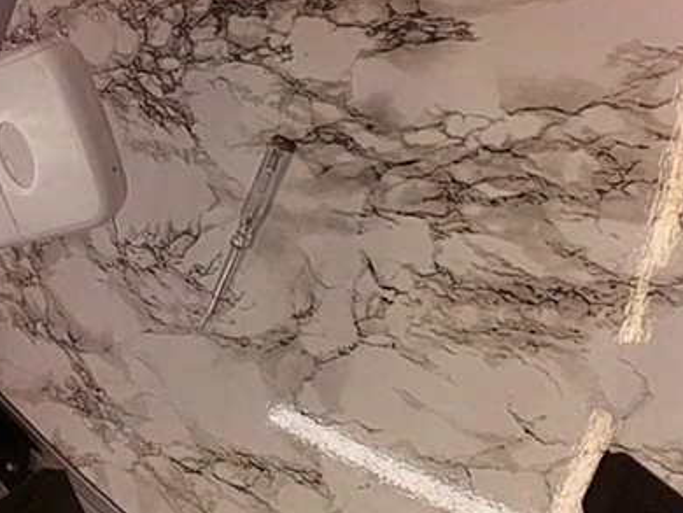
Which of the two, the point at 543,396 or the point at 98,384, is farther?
the point at 98,384

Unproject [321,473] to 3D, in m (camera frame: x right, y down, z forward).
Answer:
(-0.011, 0.127, 0.339)

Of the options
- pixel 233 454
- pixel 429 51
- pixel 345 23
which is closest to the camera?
pixel 429 51

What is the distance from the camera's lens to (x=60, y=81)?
14.0 cm

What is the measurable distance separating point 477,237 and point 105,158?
199 mm

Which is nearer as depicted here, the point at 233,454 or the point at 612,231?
the point at 612,231

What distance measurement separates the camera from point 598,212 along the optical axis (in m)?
0.270

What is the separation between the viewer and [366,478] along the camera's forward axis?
1.062 ft

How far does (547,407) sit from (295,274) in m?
0.162

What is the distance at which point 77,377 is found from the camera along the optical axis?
459mm

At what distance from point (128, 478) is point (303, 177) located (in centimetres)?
26.7

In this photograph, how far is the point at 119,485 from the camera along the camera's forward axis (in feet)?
1.402

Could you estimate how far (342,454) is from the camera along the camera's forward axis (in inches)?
13.08

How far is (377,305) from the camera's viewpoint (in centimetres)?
32.7

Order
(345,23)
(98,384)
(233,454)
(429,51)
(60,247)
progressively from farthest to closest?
1. (60,247)
2. (98,384)
3. (233,454)
4. (345,23)
5. (429,51)

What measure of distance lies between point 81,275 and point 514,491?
0.363 metres

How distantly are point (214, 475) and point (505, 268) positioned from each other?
0.761 feet

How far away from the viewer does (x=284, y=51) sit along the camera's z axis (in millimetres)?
369

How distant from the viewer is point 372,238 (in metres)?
0.331

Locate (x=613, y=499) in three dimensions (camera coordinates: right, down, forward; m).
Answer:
(0.046, 0.042, 0.090)

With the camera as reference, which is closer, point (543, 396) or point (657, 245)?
point (657, 245)

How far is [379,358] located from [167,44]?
285 mm

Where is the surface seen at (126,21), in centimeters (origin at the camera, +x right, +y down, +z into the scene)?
(-18.1, -19.6, 46.0)
